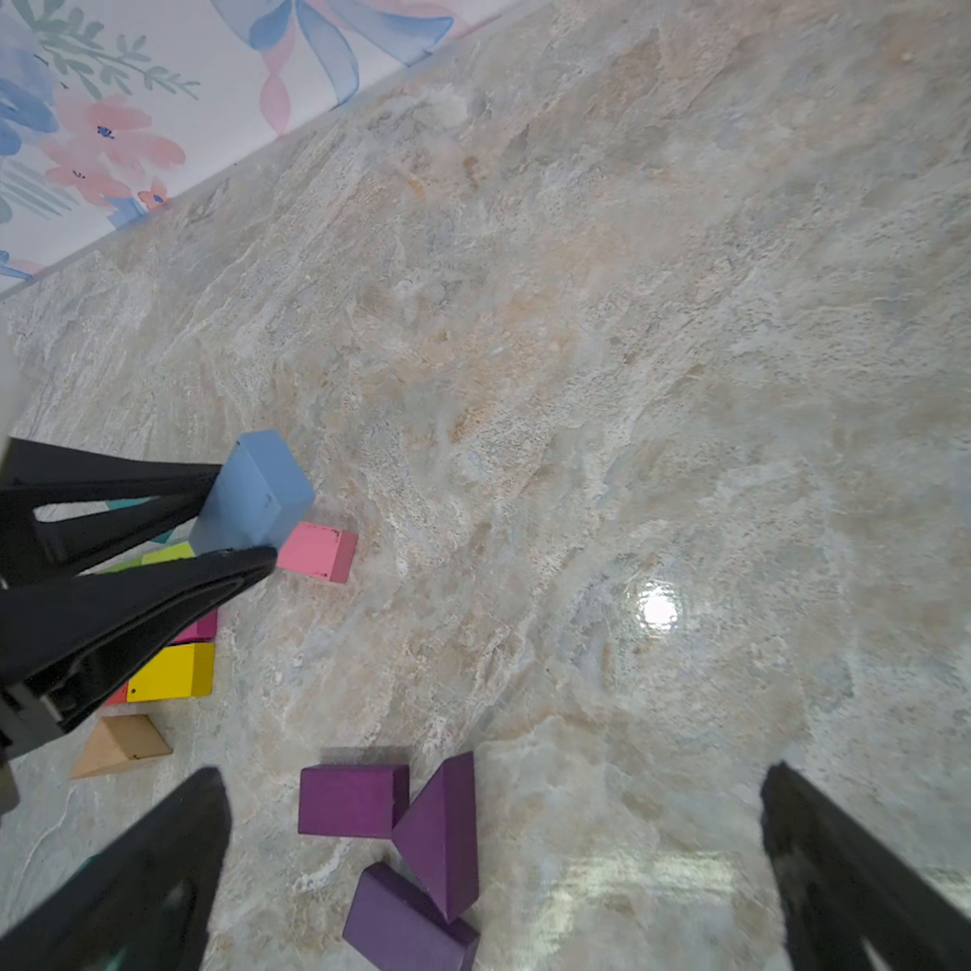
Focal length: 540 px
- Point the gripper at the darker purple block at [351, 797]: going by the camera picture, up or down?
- Down
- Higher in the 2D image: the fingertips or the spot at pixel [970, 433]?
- The spot at pixel [970, 433]
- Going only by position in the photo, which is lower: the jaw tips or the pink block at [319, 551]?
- The jaw tips
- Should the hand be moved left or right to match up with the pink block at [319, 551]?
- Left
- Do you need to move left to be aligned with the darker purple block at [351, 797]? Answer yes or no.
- Yes
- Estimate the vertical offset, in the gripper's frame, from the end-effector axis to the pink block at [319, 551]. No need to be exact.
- 9 cm down
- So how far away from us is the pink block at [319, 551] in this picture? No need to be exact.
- 32 cm
